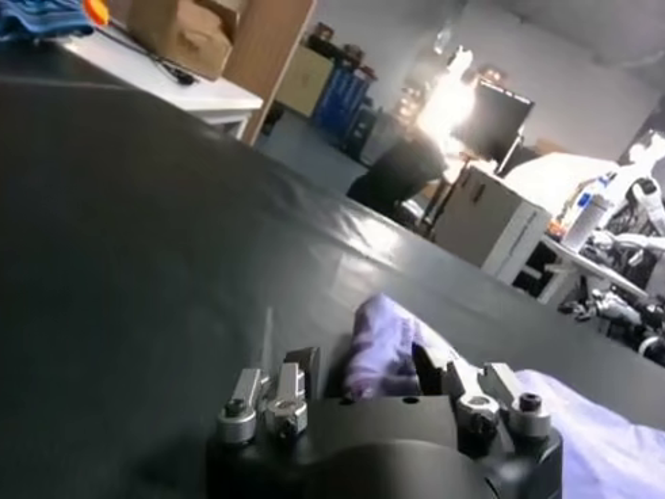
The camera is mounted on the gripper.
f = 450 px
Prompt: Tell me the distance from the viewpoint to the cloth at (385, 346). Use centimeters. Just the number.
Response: 25.6

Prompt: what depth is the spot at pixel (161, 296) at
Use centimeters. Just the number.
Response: 24.2

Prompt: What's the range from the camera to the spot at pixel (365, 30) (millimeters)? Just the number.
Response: 7029

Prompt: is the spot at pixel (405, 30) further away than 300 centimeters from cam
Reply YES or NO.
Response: YES

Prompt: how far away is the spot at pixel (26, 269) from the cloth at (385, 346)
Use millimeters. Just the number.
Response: 185

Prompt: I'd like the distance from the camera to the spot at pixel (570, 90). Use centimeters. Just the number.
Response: 660.5

